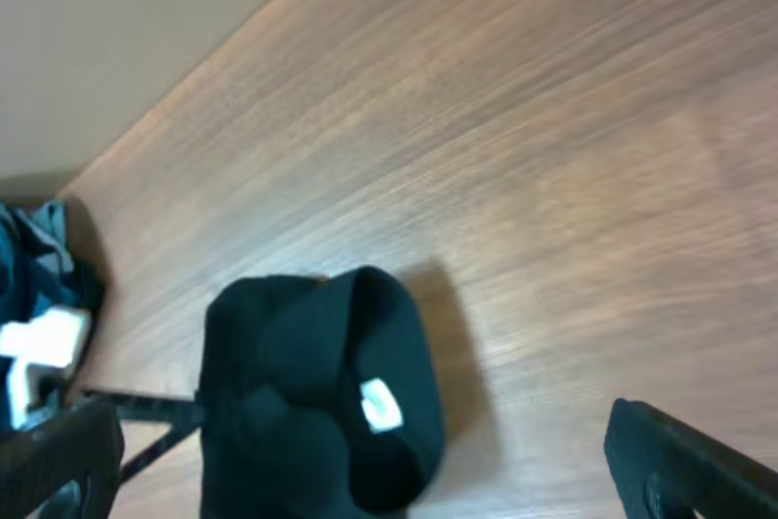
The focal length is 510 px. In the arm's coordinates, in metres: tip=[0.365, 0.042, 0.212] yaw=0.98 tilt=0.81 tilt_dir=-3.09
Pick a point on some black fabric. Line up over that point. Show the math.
Black fabric: pixel (308, 336)
Where the gripper would land: (592, 365)
Offset right in the picture ≈ -0.185 m
Offset up in the picture ≈ 0.014 m
Picture right, in the arm's axes = (cos(yaw), sin(yaw)) = (cos(0.98), sin(0.98)) = (0.557, 0.830)
Picture up, in the arm's axes = (-sin(yaw), cos(yaw)) = (-0.830, 0.557)
Move = offset right · picture right + offset up · picture up = -0.185 · (0.557, 0.830) + 0.014 · (-0.830, 0.557) = (-0.115, -0.146) m
Target = tip + move = (0.365, 0.042) + (-0.115, -0.146) = (0.250, -0.104) m
Distance to move = √((-0.115)² + (-0.146)²) = 0.186 m
Lined up to begin with (within 0.02 m)? 0.186 ≥ 0.02, so no
